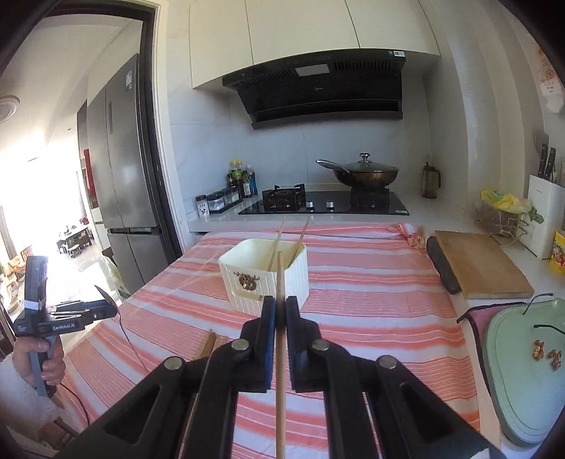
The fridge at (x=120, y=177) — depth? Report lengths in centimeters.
100.1 cm

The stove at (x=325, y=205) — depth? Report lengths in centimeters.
94.0 cm

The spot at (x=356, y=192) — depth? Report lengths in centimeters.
91.2 cm

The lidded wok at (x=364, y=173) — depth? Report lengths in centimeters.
80.0 cm

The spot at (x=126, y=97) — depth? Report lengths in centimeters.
75.9 cm

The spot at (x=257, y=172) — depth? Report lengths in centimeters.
137.9 cm

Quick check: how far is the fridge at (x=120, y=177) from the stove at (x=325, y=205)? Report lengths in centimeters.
118.0 cm

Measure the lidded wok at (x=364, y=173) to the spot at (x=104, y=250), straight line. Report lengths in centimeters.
232.9 cm

